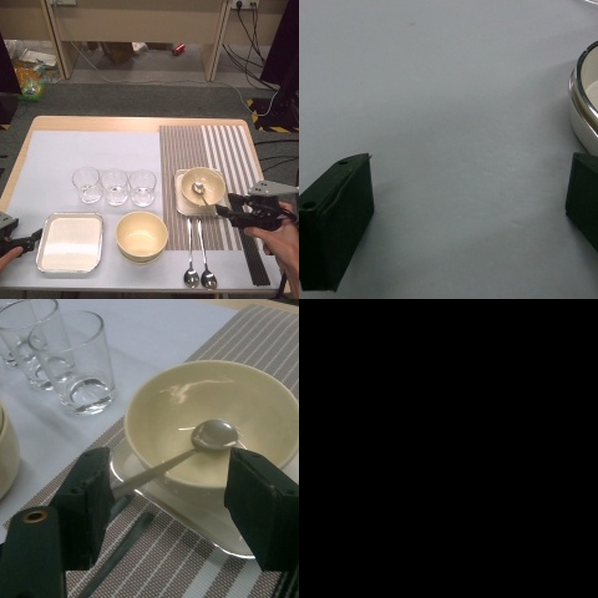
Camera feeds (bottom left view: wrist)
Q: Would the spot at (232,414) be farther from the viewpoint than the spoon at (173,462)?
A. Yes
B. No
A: A. Yes
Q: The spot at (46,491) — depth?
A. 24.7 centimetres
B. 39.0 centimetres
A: A. 24.7 centimetres
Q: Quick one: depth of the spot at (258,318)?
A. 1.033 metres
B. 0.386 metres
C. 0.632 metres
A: B. 0.386 metres
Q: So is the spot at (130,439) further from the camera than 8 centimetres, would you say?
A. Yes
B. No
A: A. Yes
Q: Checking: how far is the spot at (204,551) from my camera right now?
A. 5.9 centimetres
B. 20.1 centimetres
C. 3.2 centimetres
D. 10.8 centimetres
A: B. 20.1 centimetres
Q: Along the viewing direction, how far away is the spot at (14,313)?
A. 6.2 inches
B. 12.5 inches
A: B. 12.5 inches
